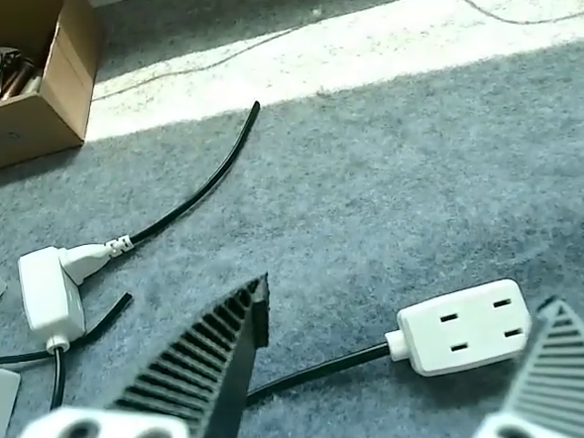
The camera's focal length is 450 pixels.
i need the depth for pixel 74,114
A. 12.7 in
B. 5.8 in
A.

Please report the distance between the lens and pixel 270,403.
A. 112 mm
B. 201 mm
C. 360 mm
B.

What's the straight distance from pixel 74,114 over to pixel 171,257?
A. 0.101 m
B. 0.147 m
B.

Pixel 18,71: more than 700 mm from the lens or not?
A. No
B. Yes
A.

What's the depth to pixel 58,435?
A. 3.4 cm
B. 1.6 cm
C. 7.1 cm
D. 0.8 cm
C.

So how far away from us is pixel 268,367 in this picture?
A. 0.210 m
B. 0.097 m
A.

